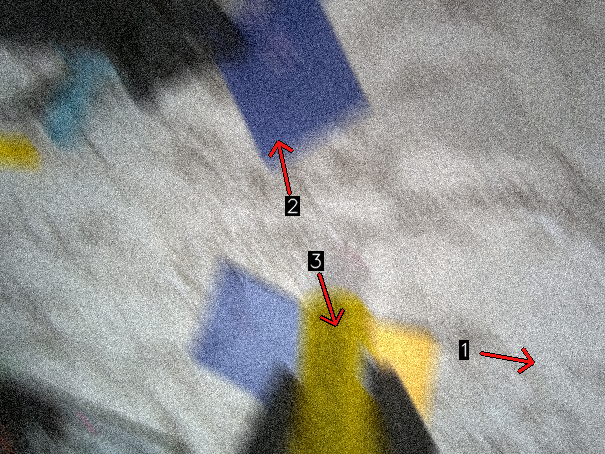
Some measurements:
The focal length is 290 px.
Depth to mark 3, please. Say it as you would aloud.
eighty-two millimetres
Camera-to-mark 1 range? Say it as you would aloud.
two hundred twenty-nine millimetres
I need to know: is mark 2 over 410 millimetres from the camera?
no
